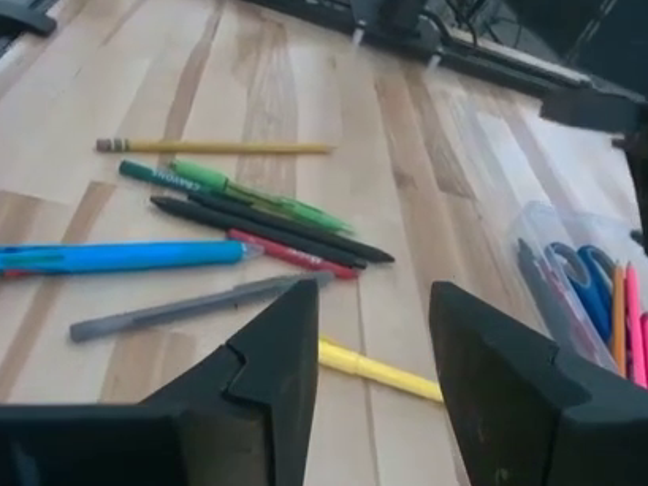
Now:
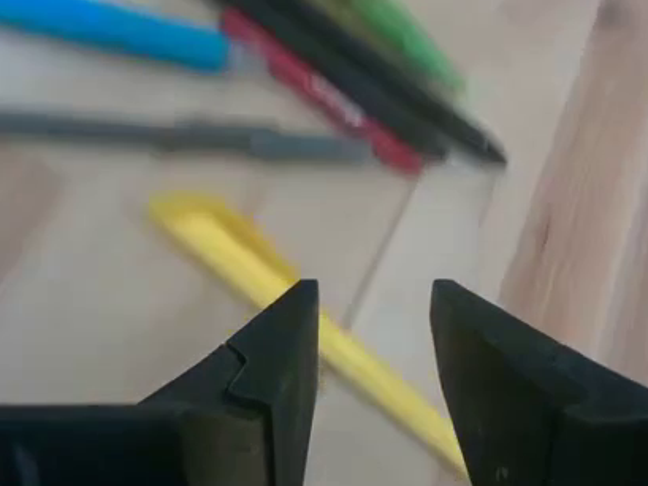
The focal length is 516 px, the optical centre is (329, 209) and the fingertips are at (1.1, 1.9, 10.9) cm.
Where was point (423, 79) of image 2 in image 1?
[335, 233]
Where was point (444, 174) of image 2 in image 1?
[369, 275]
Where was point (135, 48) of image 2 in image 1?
[199, 261]
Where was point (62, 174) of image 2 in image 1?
[191, 335]
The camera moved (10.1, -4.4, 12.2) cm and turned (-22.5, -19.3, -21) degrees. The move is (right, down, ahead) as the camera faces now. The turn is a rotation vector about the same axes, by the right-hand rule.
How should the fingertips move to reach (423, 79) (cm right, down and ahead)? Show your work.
Match in image 1: (335, 233)
Lens distortion: small
Corrected for the turn = (335, 233) rotated by (22.5, 19.3, 21) degrees = (551, 56)
Parallax in x = 551 - 423 = 128 px
Pixels from centre = 551 - 329 = 222 px
Depth = (focal length * move right - pixels from centre * move ahead) / parallax = (516 * 10.1 - 222 * 12.2) / 128 = (5211.6 - 2708.4) / 128 = 2503.2 / 128 = 19.6 cm
Right of the camera = (x - centre x) * depth / focal length = (423 - 329) * 19.6 / 516 = 3.6 cm
Down from the camera = (y - centre y) * depth / focal length = (79 - 209) * 19.6 / 516 = -4.9 cm
From the fingertips = (right, down, depth) - fingertips = (3.6, -4.9, 19.6) - (1.1, 1.9, 10.9) = (2.5, -6.8, 8.7) cm
Between the fingers? no
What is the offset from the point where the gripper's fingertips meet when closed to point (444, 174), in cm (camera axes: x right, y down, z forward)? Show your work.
Match in image 1: (369, 275)
Lens distortion: small
Corrected for the turn = (369, 275) rotated by (22.5, 19.3, 21) degrees = (566, 115)
Parallax in x = 566 - 444 = 122 px
Pixels from centre = 566 - 329 = 237 px
Depth = (focal length * move right - pixels from centre * move ahead) / parallax = (516 * 10.1 - 237 * 12.2) / 122 = (5211.6 - 2891.4) / 122 = 2320.2 / 122 = 19.0 cm
Right of the camera = (x - centre x) * depth / focal length = (444 - 329) * 19.0 / 516 = 4.2 cm
Down from the camera = (y - centre y) * depth / focal length = (174 - 209) * 19.0 / 516 = -1.3 cm
From the fingertips = (right, down, depth) - fingertips = (4.2, -1.3, 19.0) - (1.1, 1.9, 10.9) = (3.1, -3.2, 8.1) cm
Between the fingers? no
